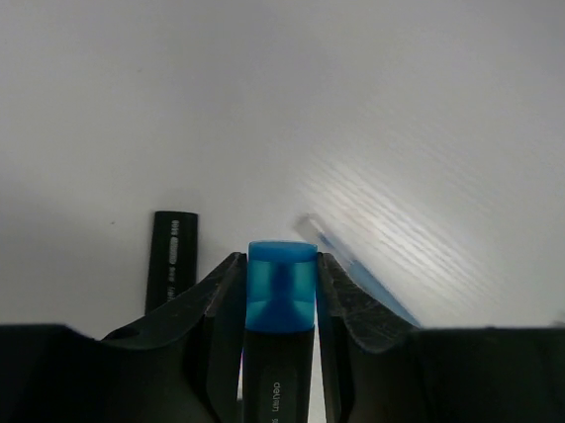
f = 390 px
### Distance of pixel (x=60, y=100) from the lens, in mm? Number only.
210

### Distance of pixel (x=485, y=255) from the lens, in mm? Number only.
249

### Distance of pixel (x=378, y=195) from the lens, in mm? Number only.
238

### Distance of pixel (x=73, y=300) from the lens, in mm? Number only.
209

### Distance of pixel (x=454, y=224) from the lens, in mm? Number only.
246

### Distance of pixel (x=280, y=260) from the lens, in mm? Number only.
121

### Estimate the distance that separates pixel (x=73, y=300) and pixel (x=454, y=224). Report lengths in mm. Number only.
230

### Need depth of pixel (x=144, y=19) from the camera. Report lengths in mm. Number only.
218

